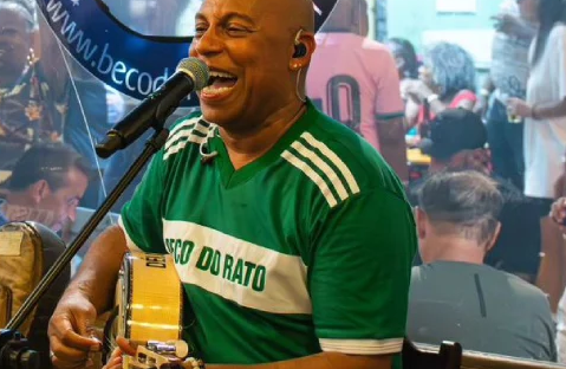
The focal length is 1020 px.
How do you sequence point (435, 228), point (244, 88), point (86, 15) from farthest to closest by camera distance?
point (86, 15) > point (435, 228) > point (244, 88)

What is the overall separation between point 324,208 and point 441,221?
0.63m

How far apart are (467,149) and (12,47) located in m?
1.47

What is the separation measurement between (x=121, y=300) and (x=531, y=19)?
44.5 inches

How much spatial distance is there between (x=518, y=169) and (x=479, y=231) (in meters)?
0.17

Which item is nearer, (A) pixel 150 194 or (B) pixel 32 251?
(A) pixel 150 194

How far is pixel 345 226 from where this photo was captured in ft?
6.43

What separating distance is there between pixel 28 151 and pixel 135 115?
1447 millimetres

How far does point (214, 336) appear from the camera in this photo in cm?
209

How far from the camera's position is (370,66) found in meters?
2.59

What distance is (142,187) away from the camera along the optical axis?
2.34m

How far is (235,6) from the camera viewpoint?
6.82 ft

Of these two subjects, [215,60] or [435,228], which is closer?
[215,60]

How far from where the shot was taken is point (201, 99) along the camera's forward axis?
2.09 m

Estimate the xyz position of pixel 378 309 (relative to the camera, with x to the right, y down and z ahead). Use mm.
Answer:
(178, 232, 1930)

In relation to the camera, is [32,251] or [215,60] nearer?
[215,60]

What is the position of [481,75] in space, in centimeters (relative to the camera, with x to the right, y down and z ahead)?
(47, -26, 245)

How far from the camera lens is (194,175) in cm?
220

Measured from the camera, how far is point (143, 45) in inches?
115

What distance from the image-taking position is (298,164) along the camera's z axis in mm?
2046

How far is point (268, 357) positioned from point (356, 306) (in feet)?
0.77

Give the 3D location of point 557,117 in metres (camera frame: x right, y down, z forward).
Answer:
(0.62, -0.15, 2.37)

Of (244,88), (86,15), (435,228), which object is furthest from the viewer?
(86,15)
